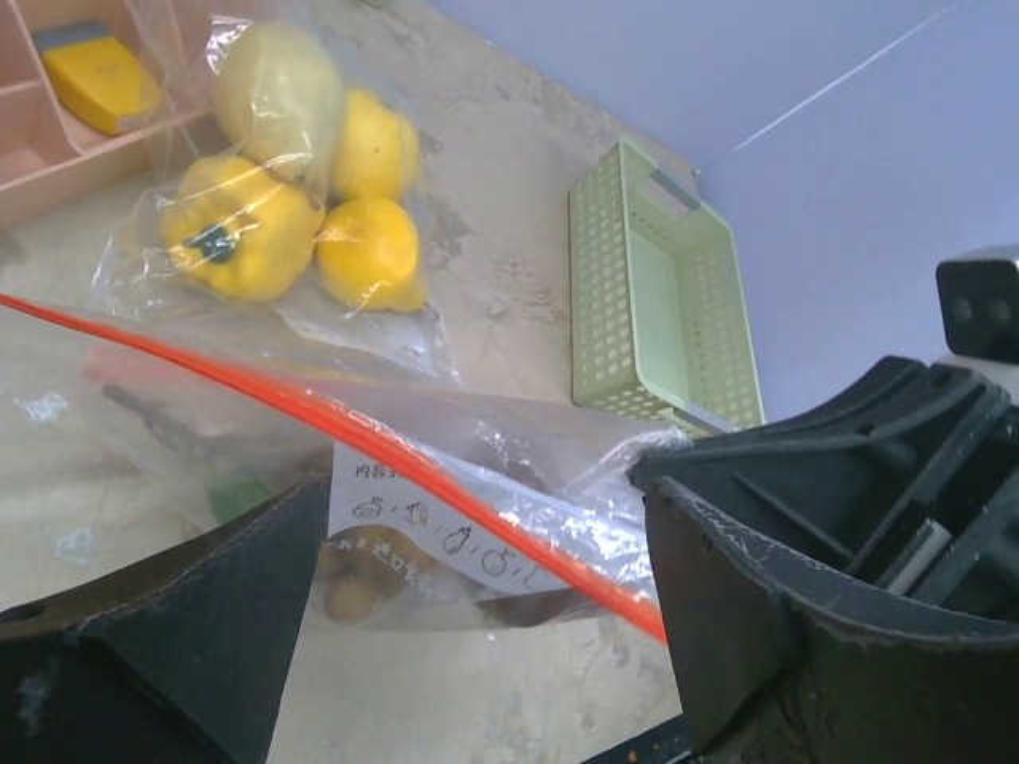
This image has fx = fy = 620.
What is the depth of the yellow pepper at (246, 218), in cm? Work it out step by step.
Real span ≈ 6.8 cm
Endpoints: (209, 285), (270, 176)
Span in pixels = √((270 - 209)² + (285 - 176)²) = 125 px
Depth = focal length × real span / span in pixels = 620 × 6.8 / 125 = 33.7 cm
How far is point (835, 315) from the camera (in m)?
0.824
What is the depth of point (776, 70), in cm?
81.9
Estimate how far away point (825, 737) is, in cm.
6.6
